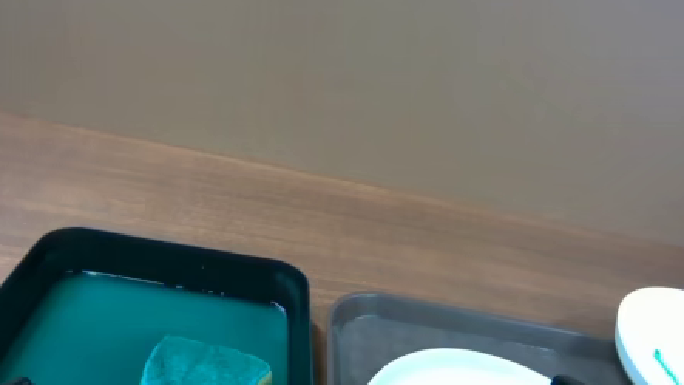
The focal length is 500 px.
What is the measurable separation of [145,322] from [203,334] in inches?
1.53

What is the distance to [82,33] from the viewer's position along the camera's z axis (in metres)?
0.523

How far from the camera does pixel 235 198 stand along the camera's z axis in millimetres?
511

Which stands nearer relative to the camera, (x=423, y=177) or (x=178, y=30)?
(x=178, y=30)

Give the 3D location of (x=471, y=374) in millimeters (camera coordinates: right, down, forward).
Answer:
(88, 125, 344)

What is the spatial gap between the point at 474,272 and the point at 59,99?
49.2 cm

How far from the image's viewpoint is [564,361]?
1.327 ft

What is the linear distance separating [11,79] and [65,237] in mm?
319

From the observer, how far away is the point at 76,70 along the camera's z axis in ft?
1.768

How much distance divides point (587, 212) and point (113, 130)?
23.44 inches

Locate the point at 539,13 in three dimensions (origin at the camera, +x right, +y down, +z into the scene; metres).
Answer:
(0.203, -0.184, 0.551)

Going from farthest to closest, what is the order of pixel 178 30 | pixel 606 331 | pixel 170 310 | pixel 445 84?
pixel 445 84 > pixel 178 30 > pixel 606 331 > pixel 170 310

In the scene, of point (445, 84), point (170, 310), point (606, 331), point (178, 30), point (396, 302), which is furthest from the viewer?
point (445, 84)

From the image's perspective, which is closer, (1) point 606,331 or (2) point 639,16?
(1) point 606,331

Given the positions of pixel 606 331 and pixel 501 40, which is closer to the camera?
pixel 606 331

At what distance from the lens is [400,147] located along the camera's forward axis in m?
0.608

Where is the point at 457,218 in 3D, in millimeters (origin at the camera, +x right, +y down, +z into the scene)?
(134, 32, 603)

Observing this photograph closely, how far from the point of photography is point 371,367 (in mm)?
342

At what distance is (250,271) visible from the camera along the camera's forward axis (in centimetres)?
35.6

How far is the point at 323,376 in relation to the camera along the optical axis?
1.064 ft

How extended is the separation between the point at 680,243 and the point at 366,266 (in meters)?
0.484

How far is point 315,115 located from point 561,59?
0.893ft

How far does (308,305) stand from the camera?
32.9 cm
